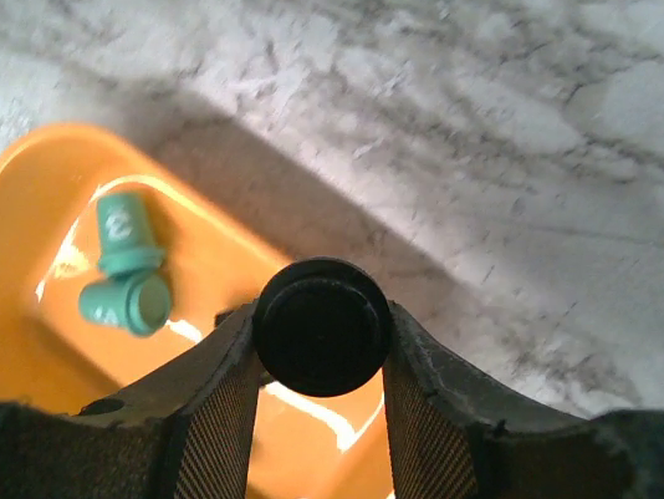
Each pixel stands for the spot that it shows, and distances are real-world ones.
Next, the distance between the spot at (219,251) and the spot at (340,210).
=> That's roughly 74 millimetres.
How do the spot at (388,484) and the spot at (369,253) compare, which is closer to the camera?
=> The spot at (388,484) is closer to the camera.
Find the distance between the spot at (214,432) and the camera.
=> Approximately 86 millimetres.
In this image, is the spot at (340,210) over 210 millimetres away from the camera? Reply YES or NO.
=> YES
